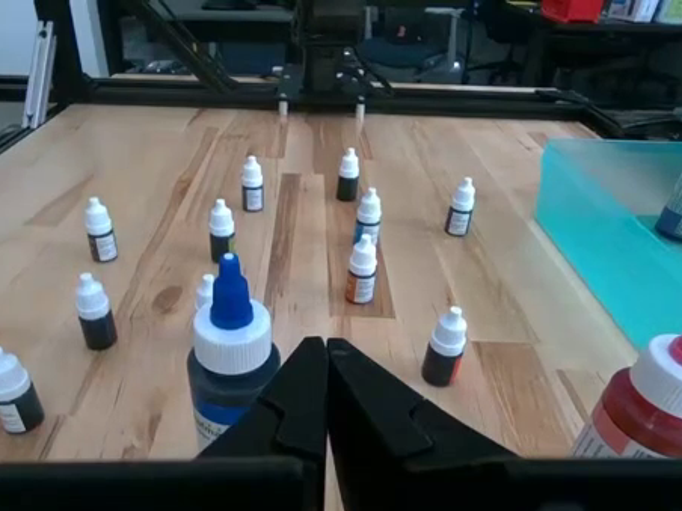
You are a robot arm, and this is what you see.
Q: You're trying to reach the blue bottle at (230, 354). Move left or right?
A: Left.
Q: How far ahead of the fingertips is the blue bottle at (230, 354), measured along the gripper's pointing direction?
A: 5.0 centimetres.
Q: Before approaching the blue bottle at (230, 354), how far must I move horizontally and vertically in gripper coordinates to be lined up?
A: 2.8 centimetres left / 2.8 centimetres down.
